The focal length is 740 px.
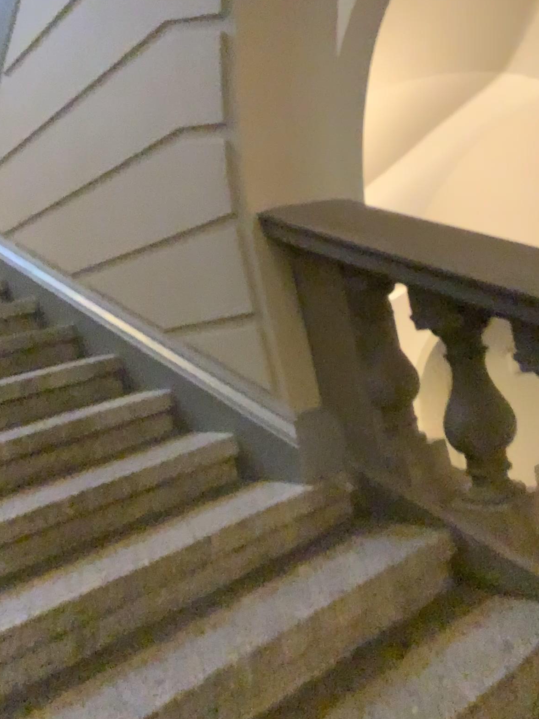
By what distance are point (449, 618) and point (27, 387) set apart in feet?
5.40

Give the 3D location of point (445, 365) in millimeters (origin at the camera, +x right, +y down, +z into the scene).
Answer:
(455, 17, 1924)

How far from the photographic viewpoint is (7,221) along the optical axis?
139 inches

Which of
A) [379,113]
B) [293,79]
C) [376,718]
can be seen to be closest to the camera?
[376,718]

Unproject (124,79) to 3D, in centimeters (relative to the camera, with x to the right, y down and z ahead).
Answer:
(-49, -94, 249)

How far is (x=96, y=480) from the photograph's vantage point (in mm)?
2095

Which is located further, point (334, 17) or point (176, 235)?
point (176, 235)

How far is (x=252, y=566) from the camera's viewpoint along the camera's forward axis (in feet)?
6.42

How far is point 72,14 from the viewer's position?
2656mm

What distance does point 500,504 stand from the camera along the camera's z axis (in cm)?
192

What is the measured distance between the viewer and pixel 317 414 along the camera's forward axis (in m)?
2.21

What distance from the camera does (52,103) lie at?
9.64ft

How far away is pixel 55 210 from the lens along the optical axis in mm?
3117

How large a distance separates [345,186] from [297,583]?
1.25 m

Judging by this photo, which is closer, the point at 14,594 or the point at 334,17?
the point at 14,594

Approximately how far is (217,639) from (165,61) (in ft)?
5.55

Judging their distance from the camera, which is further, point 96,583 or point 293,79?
point 293,79

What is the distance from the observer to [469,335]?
188 centimetres

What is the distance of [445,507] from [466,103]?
3.52 metres

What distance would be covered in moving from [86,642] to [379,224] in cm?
132

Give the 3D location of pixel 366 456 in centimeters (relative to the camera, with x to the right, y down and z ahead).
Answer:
(28, 28, 217)

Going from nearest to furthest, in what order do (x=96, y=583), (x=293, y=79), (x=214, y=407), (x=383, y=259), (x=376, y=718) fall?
(x=376, y=718)
(x=96, y=583)
(x=383, y=259)
(x=293, y=79)
(x=214, y=407)

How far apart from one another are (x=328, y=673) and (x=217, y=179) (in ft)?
4.55
